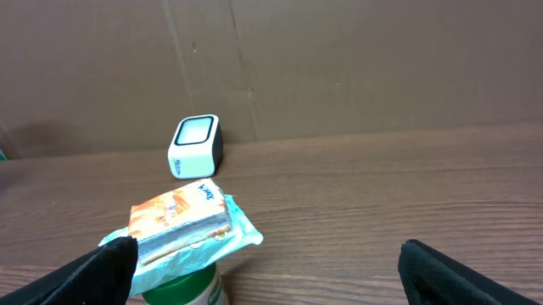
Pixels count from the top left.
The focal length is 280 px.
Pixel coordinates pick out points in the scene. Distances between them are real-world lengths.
How long would a straight line from the spot at pixel <319, 71> to the spot at pixel <384, 254> be? Answer in a sentence.
The Euclidean distance from the spot at pixel <319, 71> to the spot at pixel <384, 254> measures 37.0 cm.
How long would a straight line from the spot at pixel <381, 165> to the spot at pixel <479, 13> be? Answer in a sentence.
The Euclidean distance from the spot at pixel <381, 165> to the spot at pixel <479, 13> measures 30.1 cm.
How long would a straight line from the spot at pixel <75, 109> to the spot at pixel <112, 101> be? Answer in a sentence.
The Euclidean distance from the spot at pixel <75, 109> to the spot at pixel <112, 101> measures 12.5 cm.
Depth of the spot at pixel <319, 71> from the viewer? Answer in a sentence.
The spot at pixel <319, 71> lies at roughly 55.0 cm from the camera.
For my depth test, please say which of the spot at pixel <77, 181> and the spot at pixel <75, 109> is the farther object. Answer in a sentence.
In terms of distance to the camera, between the spot at pixel <77, 181> and the spot at pixel <75, 109> the larger belongs to the spot at pixel <75, 109>.
What is the range offset of the spot at pixel <112, 101> behind the spot at pixel <384, 254>? Answer in a sentence.
The depth of the spot at pixel <112, 101> exceeds that of the spot at pixel <384, 254> by 37.6 cm.
What's the distance to the spot at pixel <479, 13> from the camera position? Answer in a sentence.
In camera coordinates, the spot at pixel <479, 13> has a depth of 45.3 cm.
